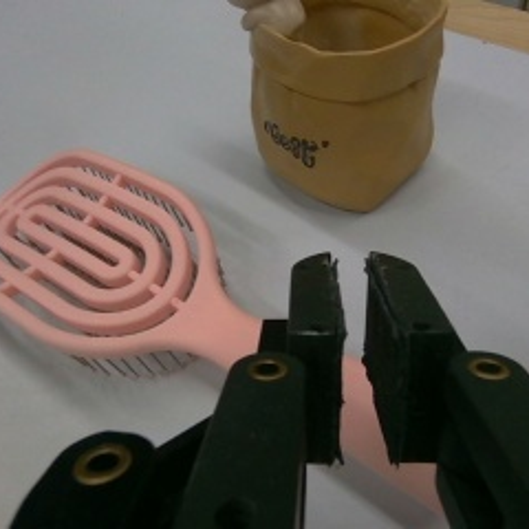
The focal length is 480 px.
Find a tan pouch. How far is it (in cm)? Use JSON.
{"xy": [344, 76], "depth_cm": 16.7}
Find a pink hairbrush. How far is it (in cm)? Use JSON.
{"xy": [84, 256], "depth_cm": 17.3}
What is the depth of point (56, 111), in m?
0.299
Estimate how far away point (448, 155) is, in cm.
24.0
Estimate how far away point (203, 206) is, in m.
0.232
